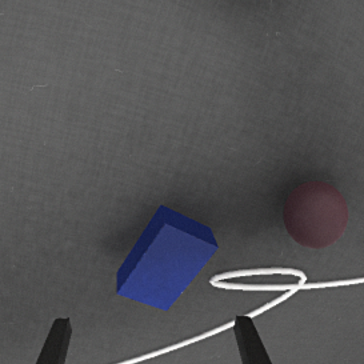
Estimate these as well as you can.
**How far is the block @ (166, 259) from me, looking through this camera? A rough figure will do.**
18 centimeters

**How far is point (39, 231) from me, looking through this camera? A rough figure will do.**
18 centimeters

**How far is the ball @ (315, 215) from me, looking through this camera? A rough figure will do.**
16 centimeters

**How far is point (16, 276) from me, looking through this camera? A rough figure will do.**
19 centimeters

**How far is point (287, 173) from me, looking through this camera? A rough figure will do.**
19 centimeters

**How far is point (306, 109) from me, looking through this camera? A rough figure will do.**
18 centimeters

